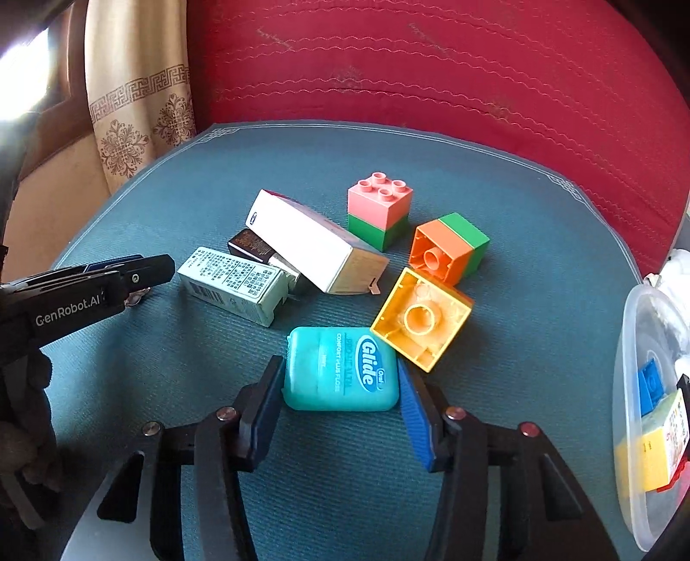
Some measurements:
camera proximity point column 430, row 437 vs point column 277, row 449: point column 430, row 437
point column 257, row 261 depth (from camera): 0.150 m
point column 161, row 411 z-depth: 0.106 m
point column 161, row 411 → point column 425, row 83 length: 0.604 m
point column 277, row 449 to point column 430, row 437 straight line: 0.069 m
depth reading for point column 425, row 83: 0.376 m
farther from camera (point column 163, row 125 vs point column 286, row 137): point column 163, row 125
